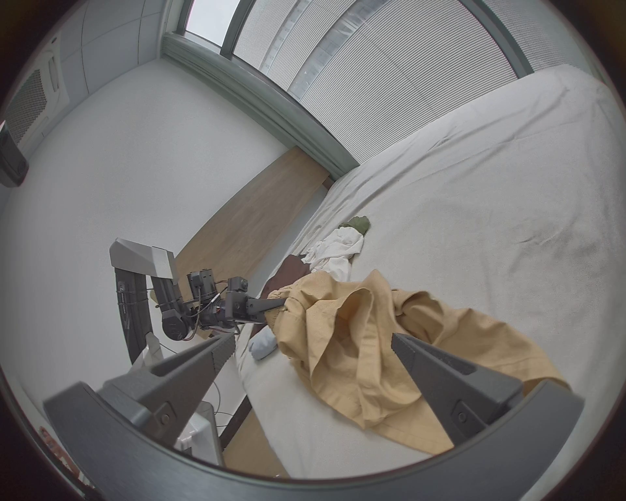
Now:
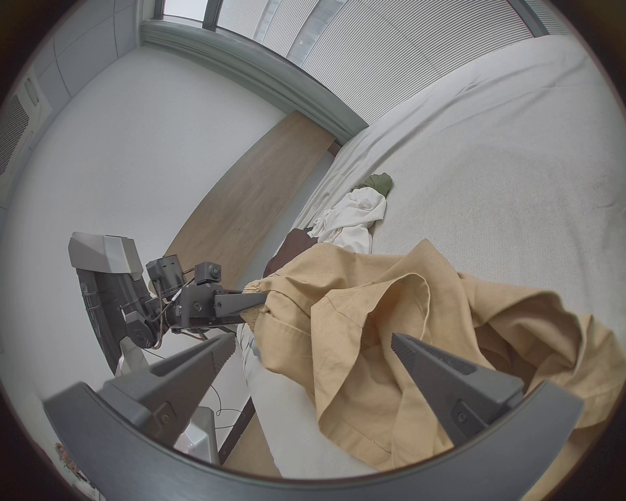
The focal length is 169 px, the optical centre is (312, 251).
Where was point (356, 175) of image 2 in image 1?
[344, 213]
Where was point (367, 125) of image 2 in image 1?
[358, 164]
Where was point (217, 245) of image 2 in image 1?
[218, 262]
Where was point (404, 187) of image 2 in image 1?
[377, 228]
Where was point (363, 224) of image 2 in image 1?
[345, 256]
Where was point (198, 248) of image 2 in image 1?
[201, 264]
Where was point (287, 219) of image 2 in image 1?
[282, 245]
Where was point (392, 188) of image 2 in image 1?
[369, 228]
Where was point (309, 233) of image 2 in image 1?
[303, 259]
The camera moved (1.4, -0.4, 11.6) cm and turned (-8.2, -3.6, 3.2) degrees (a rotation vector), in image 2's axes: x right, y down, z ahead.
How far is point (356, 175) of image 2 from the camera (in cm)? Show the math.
Same point in image 1: (344, 213)
Lens distortion: small
With the camera's turn undone = (344, 213) rotated by (8.2, 3.6, -3.2) degrees = (354, 184)
Disparity in y = 184 - 175 = 9 px, too small to triangulate
Depth by eye ≈ 56.2 cm
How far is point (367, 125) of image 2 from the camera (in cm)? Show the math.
Same point in image 1: (358, 164)
Lens distortion: too large to triangulate
Depth by eye ≈ 96.0 cm
